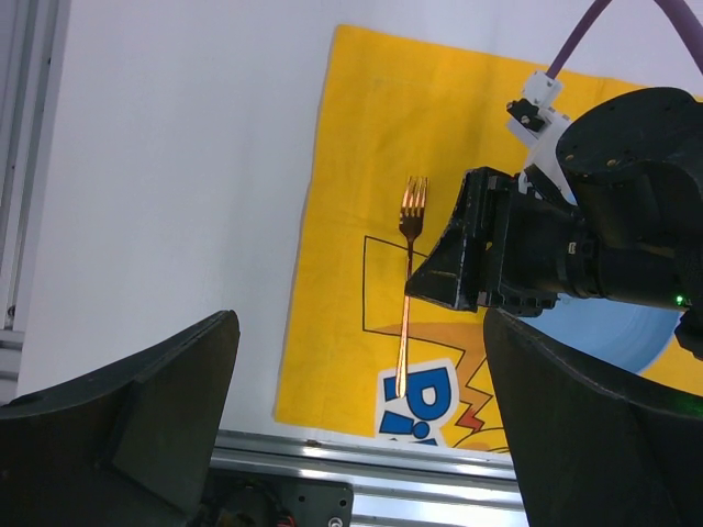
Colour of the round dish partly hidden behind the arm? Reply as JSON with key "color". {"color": "light blue"}
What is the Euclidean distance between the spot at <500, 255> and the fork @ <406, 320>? About 15.4 centimeters.
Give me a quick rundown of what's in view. A copper-coloured fork lies on a yellow cloth printed with a cartoon-style design, on a white surface. A black robot arm or gripper reaches in from the right, partly covering a light blue dish. Two dark gripper fingers show at the bottom, with metal rails along the left and bottom edges.
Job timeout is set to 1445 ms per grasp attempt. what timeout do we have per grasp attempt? The timeout is 1445 ms per grasp attempt.
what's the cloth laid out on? It's laid on a smooth white surface like a tabletop.
